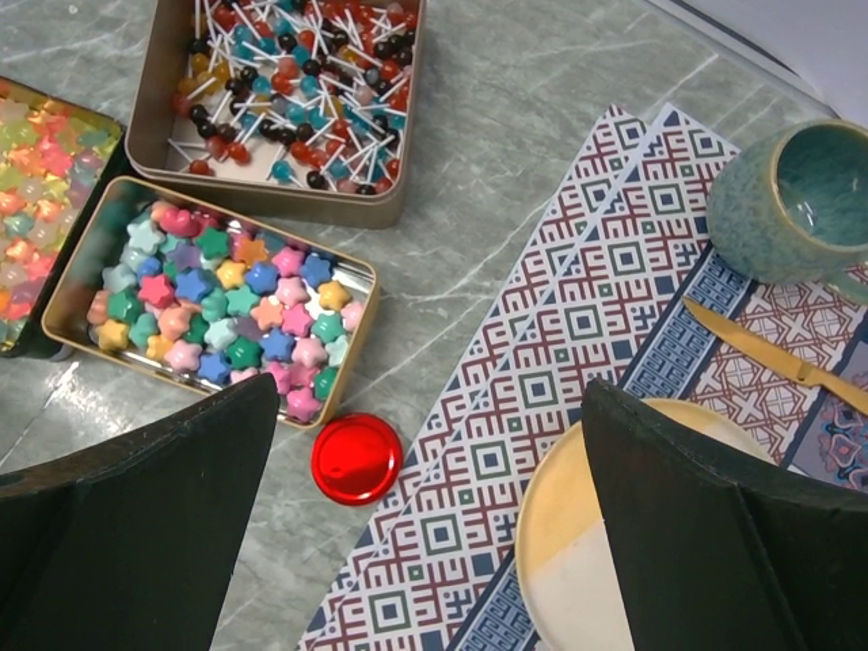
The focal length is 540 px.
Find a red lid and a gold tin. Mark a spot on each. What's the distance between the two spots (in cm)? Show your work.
Red lid: pixel (357, 448), depth ≈ 37.0 cm
Gold tin: pixel (64, 324), depth ≈ 35.4 cm
Offset in the image plane ≈ 21.2 cm
Depth offset = 37.0 - 35.4 = 1.6 cm
Distance = √(offset in the image plane² + depth offset²) = √(21.2² + 1.6²) = 21.3 cm
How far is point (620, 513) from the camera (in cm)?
11.6
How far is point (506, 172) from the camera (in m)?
0.42
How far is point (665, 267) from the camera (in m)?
0.41
